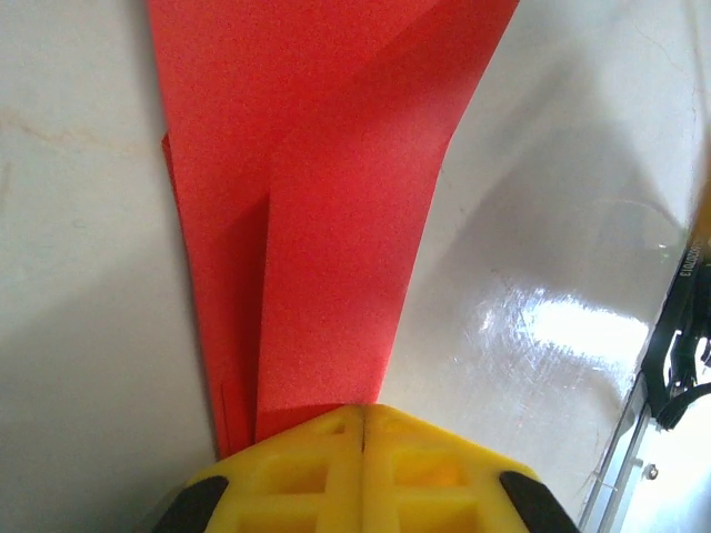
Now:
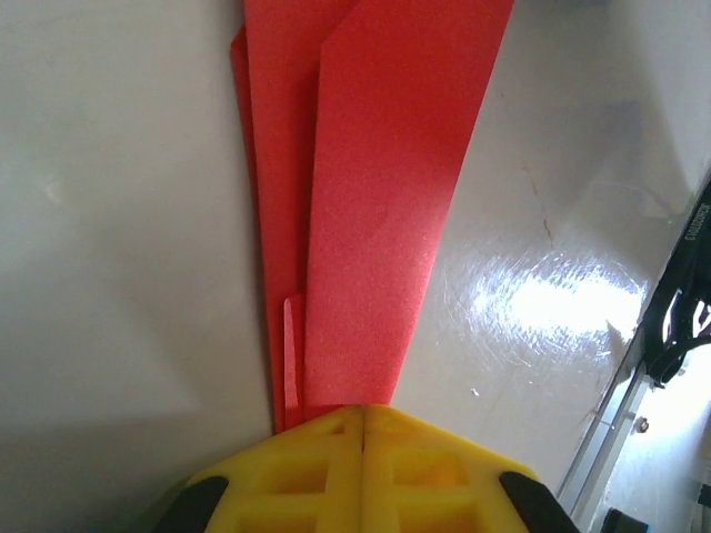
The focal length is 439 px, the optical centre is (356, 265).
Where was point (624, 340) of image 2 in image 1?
[622, 393]
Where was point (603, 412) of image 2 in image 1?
[605, 473]
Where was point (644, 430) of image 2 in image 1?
[654, 477]
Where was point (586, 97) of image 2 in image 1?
[554, 180]
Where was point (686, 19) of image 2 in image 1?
[656, 73]
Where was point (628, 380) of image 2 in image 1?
[631, 428]
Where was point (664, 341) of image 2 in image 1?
[667, 384]
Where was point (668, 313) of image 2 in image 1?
[668, 356]
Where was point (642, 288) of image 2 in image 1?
[638, 336]
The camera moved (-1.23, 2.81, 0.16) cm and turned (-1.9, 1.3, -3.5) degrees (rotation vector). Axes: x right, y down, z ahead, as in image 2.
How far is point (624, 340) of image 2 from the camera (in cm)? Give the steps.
In image 1: (622, 393)
Lens distortion: small
Corrected for the turn = (622, 393) rotated by (1.9, -1.3, 3.5) degrees = (598, 391)
Shift in y = 391 − 340 = 51 px
Pixels from centre = 391 − 265 = 126 px
Depth = (focal length × move down − pixels from centre × move ahead) / shift = (439 × 2.81 − 126 × 0.16) / 51 = (1233.59 − 20.16) / 51 = 1213.43 / 51 = 23.8 cm
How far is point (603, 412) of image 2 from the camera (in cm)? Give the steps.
In image 1: (605, 473)
Lens distortion: small
Corrected for the turn = (605, 473) rotated by (1.9, -1.3, 3.5) degrees = (576, 467)
Shift in y = 467 − 412 = 55 px
Pixels from centre = 467 − 265 = 202 px
Depth = (focal length × move down − pixels from centre × move ahead) / shift = (439 × 2.81 − 202 × 0.16) / 55 = (1233.59 − 32.32) / 55 = 1201.27 / 55 = 21.8 cm
